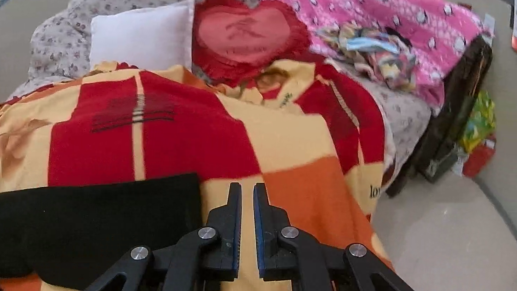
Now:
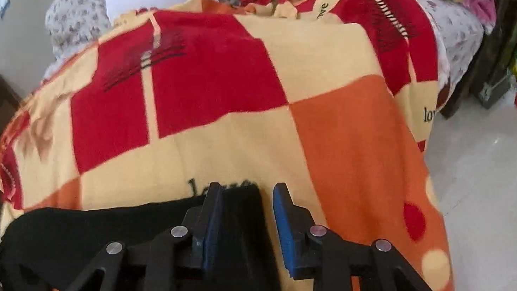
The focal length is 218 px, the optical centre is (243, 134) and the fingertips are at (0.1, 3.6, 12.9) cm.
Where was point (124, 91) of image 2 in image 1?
[112, 138]
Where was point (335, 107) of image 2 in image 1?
[298, 179]
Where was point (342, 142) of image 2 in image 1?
[304, 207]
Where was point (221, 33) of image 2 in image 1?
[207, 108]
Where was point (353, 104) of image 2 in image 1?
[313, 177]
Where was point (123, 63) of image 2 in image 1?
[107, 111]
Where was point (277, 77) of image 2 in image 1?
[253, 153]
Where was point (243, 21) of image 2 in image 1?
[224, 100]
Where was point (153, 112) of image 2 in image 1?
[141, 166]
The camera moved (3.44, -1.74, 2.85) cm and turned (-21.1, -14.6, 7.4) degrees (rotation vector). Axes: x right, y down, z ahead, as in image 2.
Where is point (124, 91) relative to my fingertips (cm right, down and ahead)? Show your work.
In image 1: (112, 138)
Lens distortion: significant, but it mostly cancels in the depth
Corrected for the turn = (112, 138) rotated by (21.1, 14.6, -7.4) degrees = (171, 71)
Parallax in x = 171 - 124 = 47 px
Pixels from centre = 171 - 243 = -72 px
Depth = (focal length * move right - pixels from centre * move ahead) / parallax = (218 * 3.44 - (-72) * 2.85) / 47 = (749.92 - (-205.2)) / 47 = 955.12 / 47 = 20.3 cm
Right of the camera ~ -12.7 cm
Down from the camera ~ -4.5 cm
From the fingertips = (right, down, depth) - fingertips = (-12.7, -4.5, 20.3) - (0.1, 3.6, 12.9) = (-12.8, -8.1, 7.4) cm
Between the fingers? no
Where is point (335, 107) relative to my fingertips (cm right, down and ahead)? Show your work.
In image 1: (298, 179)
Lens distortion: too large to triangulate
Depth by eye ~ 15.5 cm
Right of the camera ~ 7.0 cm
Down from the camera ~ -2.0 cm
From the fingertips = (right, down, depth) - fingertips = (7.0, -2.0, 15.5) - (0.1, 3.6, 12.9) = (6.9, -5.6, 2.6) cm
Between the fingers? no
